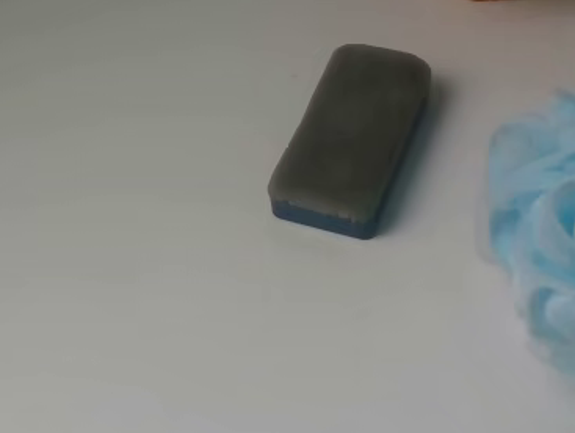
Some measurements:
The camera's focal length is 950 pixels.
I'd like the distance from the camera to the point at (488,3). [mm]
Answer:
about 577 mm
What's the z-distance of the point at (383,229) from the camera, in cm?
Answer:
about 48 cm
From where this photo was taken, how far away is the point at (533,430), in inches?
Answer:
about 16 in
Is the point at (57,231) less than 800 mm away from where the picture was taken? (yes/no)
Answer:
yes
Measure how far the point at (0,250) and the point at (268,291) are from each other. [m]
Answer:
about 0.14 m
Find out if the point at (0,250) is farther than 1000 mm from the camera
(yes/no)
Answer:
no
